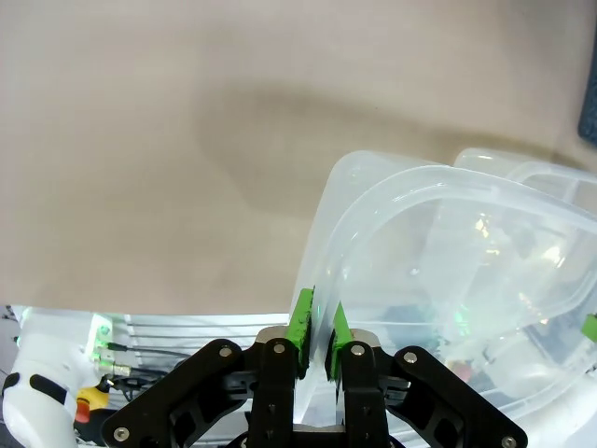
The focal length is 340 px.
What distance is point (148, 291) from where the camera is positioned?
33.4 cm

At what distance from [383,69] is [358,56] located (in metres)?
0.026

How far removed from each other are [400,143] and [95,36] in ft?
0.937

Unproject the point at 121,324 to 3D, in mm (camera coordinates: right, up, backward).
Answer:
(-308, -166, -519)

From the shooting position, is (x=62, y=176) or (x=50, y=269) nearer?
(x=62, y=176)

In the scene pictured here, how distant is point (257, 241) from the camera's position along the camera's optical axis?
1.082ft

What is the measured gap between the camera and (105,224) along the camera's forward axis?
11.16 inches

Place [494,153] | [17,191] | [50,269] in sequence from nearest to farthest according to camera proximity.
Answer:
[17,191] → [50,269] → [494,153]

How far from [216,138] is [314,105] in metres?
0.086

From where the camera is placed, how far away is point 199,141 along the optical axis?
26.6 cm

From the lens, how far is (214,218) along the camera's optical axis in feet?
1.006

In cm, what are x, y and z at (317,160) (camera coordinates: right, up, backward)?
(1.7, 6.2, -29.9)

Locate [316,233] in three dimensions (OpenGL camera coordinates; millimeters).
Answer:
(18, -5, -330)

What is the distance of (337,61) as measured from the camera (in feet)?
0.837

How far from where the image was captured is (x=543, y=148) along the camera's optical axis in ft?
1.149

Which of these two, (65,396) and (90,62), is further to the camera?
(65,396)

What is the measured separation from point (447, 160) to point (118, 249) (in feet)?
1.137

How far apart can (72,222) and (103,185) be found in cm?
5.5

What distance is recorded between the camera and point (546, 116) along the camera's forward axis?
1.065 feet

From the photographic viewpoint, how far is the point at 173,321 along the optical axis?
0.540m

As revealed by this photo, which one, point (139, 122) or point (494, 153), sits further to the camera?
point (494, 153)

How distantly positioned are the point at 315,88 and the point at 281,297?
8.88 inches

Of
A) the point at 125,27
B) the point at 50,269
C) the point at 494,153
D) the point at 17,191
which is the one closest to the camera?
the point at 125,27
